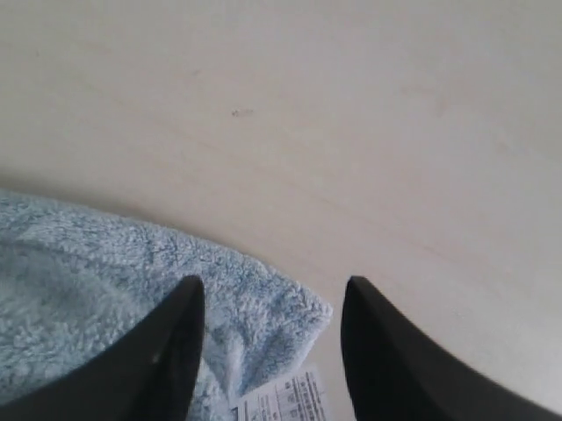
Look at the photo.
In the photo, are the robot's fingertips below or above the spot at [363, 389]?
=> Above.
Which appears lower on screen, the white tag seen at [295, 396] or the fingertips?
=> The white tag seen at [295, 396].
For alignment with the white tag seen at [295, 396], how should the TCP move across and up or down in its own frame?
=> 0.8 cm right and 7.8 cm down.
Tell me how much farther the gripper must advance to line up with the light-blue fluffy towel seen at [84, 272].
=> 4.9 cm forward.
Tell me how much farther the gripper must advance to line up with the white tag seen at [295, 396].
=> 4.6 cm forward.
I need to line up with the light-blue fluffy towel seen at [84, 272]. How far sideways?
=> 7.6 cm left.
